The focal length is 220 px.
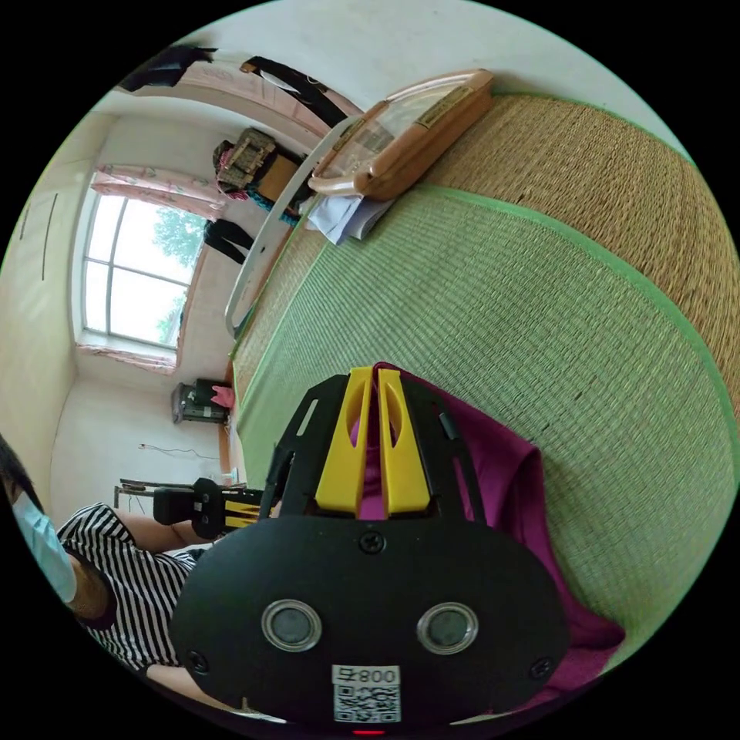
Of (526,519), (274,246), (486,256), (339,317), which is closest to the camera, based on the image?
(526,519)

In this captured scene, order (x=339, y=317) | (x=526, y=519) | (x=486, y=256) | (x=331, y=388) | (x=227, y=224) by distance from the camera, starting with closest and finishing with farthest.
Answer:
(x=331, y=388) < (x=526, y=519) < (x=486, y=256) < (x=339, y=317) < (x=227, y=224)

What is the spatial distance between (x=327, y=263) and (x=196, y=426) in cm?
500.0

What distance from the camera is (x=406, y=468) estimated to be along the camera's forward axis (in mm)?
70

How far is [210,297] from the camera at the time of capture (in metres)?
2.976

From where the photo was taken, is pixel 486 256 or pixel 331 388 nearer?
pixel 331 388

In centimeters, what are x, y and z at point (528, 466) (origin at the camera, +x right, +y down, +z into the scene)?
(14.1, 8.0, 15.0)

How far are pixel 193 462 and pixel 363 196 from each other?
5.104 metres

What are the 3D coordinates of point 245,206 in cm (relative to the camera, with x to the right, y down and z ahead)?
(-174.3, -240.4, 224.0)

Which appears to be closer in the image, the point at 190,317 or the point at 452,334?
the point at 452,334

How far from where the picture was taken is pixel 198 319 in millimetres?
3100

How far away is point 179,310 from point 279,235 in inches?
88.06

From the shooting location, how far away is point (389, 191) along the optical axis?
1.063 ft

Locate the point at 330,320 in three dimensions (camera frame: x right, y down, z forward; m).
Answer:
(-0.078, -0.115, 0.439)

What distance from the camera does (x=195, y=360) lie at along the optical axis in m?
3.527

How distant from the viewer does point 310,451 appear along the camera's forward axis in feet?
0.243

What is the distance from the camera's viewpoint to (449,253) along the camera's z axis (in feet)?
0.848

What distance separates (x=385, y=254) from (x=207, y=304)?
4.001 meters

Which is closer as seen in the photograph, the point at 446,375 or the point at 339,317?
the point at 446,375

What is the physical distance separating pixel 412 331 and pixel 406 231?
190mm

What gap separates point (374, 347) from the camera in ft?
1.103

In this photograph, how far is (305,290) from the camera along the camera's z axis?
1.820 feet

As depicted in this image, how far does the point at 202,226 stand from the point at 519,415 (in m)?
4.064
